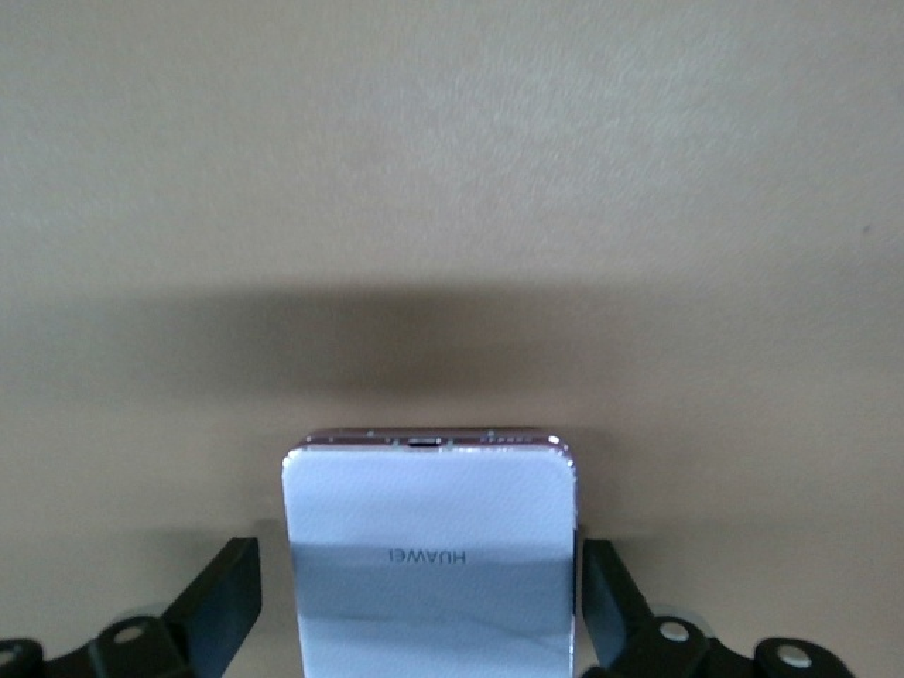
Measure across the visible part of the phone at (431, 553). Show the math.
True size ≈ 7.1 cm
Opposite edges: (291, 553), (574, 553)
Size in pixels = 574 - 291 = 283 px
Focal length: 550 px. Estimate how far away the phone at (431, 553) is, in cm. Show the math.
Depth = focal length * true size / size in pixels = 550 * 7.1 / 283 = 13.8 cm
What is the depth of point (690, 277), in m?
0.14
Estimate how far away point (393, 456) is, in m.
0.13
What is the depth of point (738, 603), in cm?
15.4
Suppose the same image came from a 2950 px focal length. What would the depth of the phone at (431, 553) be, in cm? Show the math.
Depth = focal length * true size / size in pixels = 2950 * 7.1 / 283 = 74.0 cm
